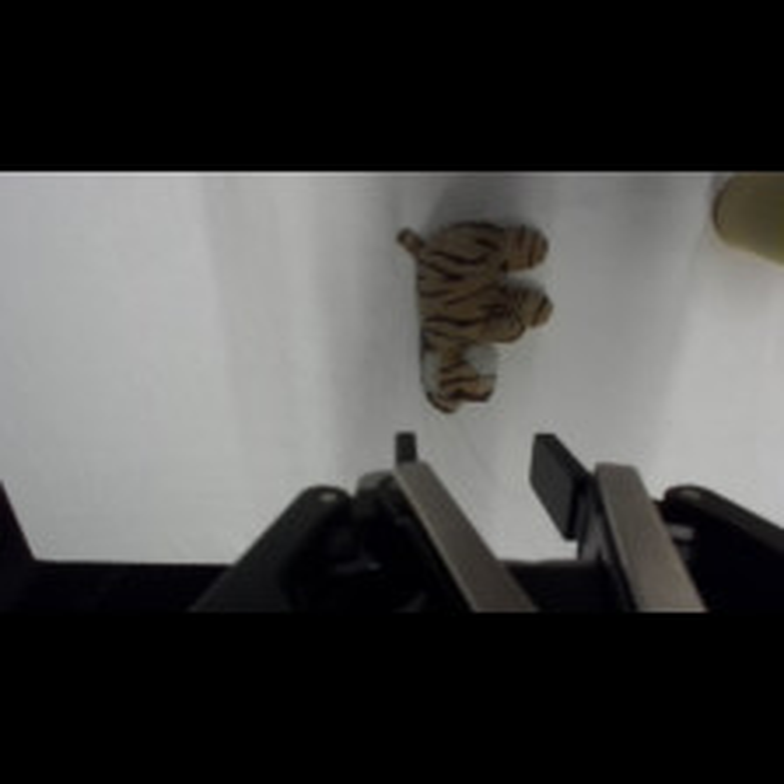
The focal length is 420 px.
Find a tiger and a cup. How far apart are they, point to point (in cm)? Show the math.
Tiger: at (474, 313), depth ≈ 27.5 cm
Cup: at (754, 215), depth ≈ 25.7 cm
Gap across the image ≈ 17.6 cm
Depth gap = 27.5 - 25.7 = 1.8 cm
Total distance = sqrt(gap across the image^2 + depth gap^2) = sqrt(17.6^2 + 1.8^2) = 17.7 cm
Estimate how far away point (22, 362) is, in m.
0.38
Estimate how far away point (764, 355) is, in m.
0.33
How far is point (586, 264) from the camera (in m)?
0.31
